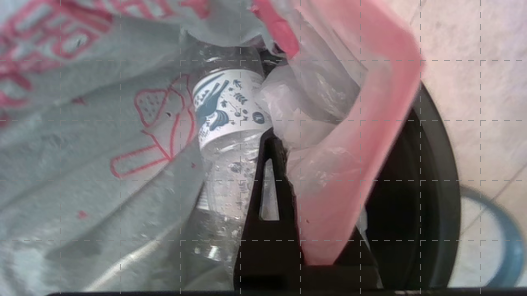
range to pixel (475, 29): 30.8 cm
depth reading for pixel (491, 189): 37.0 cm
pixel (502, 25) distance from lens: 30.2 cm
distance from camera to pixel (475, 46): 31.4 cm
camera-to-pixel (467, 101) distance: 33.6 cm
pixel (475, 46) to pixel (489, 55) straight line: 1.9 cm
